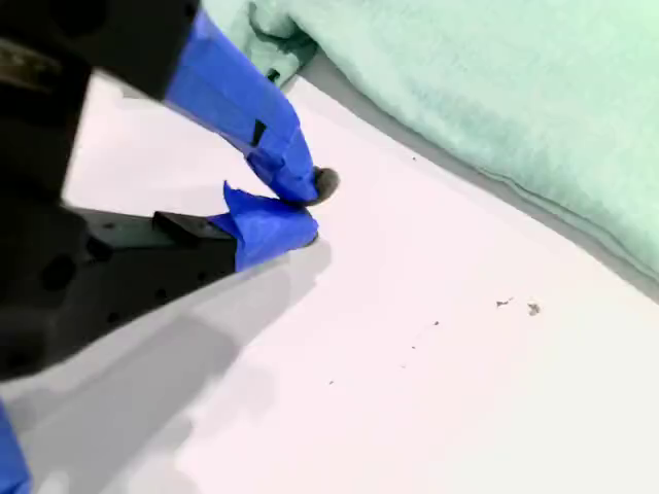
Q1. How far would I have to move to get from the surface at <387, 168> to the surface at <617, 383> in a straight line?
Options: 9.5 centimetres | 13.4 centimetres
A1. 9.5 centimetres

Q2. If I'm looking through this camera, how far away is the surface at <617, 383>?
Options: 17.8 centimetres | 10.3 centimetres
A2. 10.3 centimetres

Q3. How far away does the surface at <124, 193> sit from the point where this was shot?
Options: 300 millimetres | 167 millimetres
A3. 167 millimetres

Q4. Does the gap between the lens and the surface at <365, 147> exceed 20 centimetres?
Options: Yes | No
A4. No

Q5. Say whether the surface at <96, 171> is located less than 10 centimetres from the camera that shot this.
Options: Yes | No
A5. No

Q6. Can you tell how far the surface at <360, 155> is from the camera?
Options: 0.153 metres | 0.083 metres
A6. 0.153 metres

